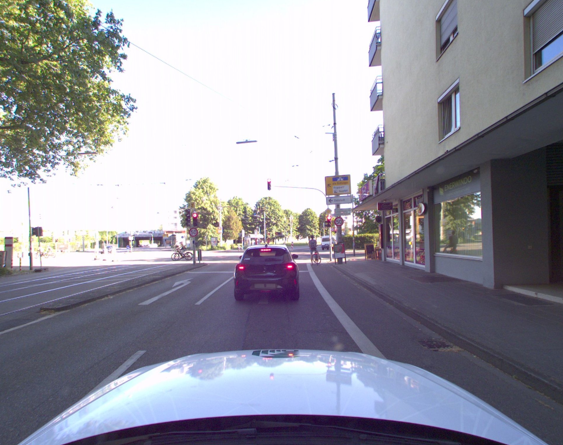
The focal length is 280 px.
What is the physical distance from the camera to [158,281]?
35.8ft

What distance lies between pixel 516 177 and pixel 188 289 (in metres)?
9.42

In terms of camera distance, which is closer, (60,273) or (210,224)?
(60,273)

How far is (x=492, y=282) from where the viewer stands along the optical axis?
7.21 m

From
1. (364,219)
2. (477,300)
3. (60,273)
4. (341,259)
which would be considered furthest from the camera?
(364,219)

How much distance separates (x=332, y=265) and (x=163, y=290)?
409 inches

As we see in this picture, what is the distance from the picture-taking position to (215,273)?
43.8 ft

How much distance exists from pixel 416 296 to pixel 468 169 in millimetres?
4135

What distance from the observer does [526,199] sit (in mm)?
7241

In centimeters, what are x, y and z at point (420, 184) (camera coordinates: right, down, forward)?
(496, -130, 1051)

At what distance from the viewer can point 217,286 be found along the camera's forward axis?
9.48 metres

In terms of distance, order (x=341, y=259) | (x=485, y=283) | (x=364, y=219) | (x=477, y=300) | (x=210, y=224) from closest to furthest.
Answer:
(x=477, y=300), (x=485, y=283), (x=341, y=259), (x=364, y=219), (x=210, y=224)

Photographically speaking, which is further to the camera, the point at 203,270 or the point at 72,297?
the point at 203,270

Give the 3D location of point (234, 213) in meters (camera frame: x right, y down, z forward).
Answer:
(-10.81, -1.94, 65.05)

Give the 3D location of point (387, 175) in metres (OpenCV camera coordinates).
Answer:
(5.69, -2.48, 15.90)

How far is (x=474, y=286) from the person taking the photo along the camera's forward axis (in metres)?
7.54

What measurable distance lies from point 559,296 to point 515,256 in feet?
5.47

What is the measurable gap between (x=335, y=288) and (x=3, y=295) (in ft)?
33.9

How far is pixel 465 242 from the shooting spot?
9.78m

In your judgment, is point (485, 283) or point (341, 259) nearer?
point (485, 283)

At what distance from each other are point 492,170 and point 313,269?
30.2 feet

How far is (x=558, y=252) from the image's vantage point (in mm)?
7345

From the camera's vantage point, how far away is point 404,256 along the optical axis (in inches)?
541
